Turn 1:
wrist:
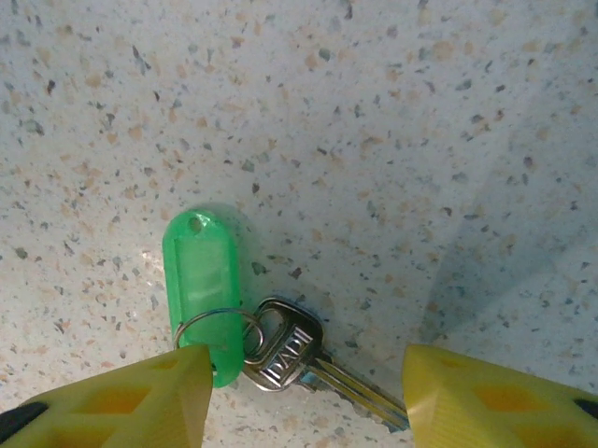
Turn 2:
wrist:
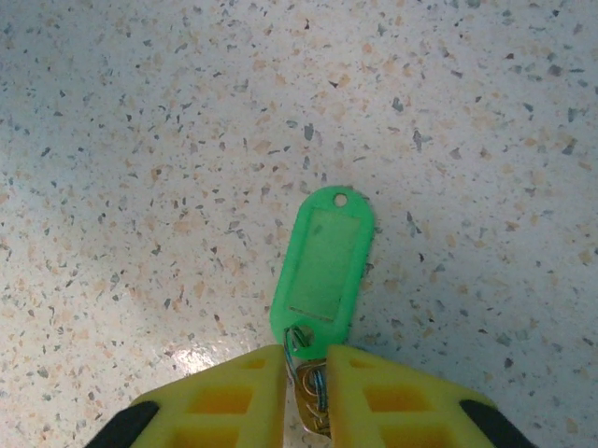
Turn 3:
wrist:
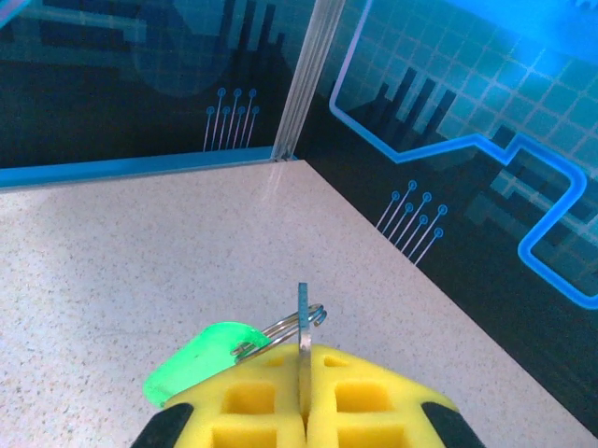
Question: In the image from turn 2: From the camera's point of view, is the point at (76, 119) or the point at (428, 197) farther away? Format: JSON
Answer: {"result": "point at (76, 119)"}

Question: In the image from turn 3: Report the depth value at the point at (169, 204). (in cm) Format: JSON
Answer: {"result_cm": 62.5}

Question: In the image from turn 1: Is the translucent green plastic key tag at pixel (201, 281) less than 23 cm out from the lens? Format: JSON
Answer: {"result": true}

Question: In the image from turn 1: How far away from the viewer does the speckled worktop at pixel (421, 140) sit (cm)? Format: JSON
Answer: {"result_cm": 8.5}

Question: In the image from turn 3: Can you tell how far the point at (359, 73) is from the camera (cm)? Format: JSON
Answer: {"result_cm": 72.7}

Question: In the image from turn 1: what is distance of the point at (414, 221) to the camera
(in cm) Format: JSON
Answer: {"result_cm": 8.9}

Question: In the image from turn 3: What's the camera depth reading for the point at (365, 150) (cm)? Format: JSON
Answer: {"result_cm": 75.3}

